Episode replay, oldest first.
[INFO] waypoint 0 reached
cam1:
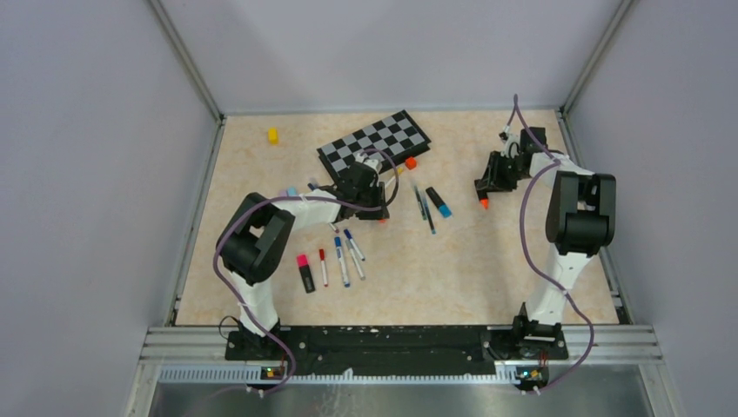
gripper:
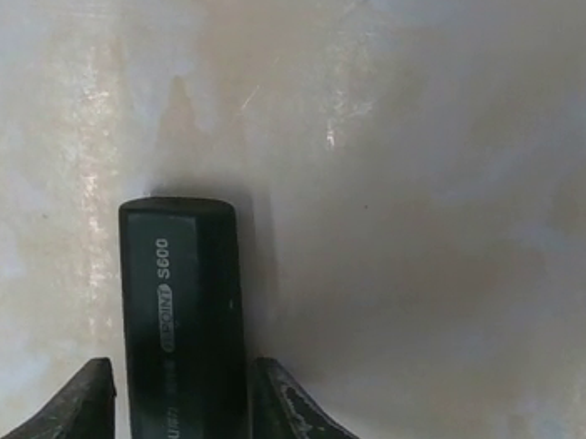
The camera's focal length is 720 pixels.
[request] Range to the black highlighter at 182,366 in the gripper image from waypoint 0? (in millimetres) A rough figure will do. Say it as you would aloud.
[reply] One hundred forty millimetres.
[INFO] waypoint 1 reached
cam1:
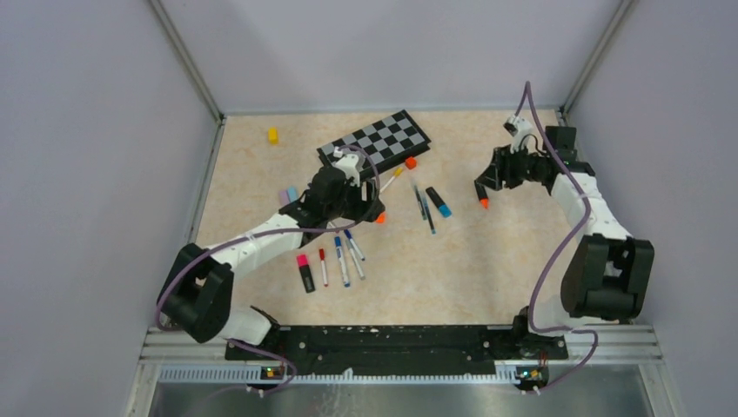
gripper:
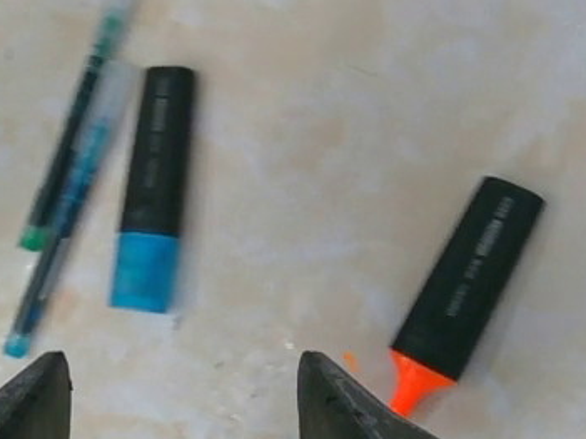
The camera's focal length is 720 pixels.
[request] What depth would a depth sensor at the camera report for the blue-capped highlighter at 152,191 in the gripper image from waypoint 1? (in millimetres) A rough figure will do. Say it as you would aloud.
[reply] Two hundred ninety-eight millimetres.
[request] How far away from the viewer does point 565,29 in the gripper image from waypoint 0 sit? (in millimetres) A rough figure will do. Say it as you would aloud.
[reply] One hundred sixteen millimetres.
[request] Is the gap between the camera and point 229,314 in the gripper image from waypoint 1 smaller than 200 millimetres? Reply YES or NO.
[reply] NO.
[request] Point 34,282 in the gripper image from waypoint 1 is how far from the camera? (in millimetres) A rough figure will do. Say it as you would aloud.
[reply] Three hundred thirteen millimetres.
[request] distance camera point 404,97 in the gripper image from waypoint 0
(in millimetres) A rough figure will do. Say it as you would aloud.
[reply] One hundred twenty-six millimetres.
